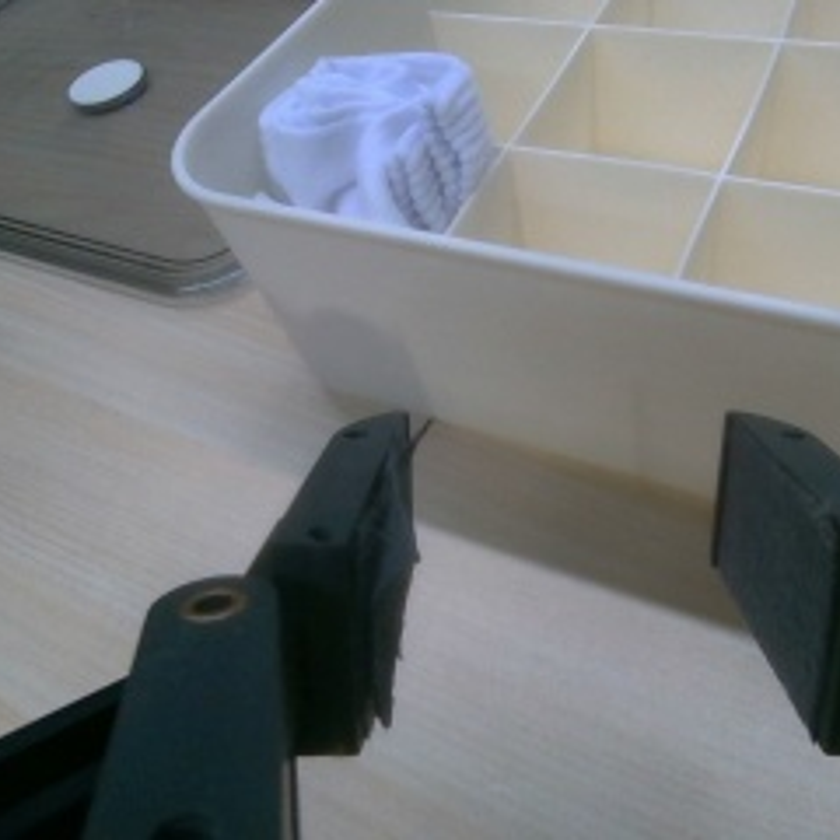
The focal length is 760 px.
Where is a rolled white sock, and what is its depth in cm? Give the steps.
Pixel: (379, 131)
Opposite edges: (259, 113), (497, 152)
Span in pixels = √((497 - 259)² + (152 - 113)²) = 241 px
Physical span ≈ 6.5 cm
Distance = focal length · physical span / span in pixels = 760 · 6.5 / 241 = 20.5 cm
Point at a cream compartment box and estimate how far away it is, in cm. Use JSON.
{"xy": [803, 351], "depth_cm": 13.1}
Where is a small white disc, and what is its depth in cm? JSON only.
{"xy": [106, 85], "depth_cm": 35.1}
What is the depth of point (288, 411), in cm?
22.6
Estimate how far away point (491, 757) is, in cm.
16.1
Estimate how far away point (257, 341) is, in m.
0.245
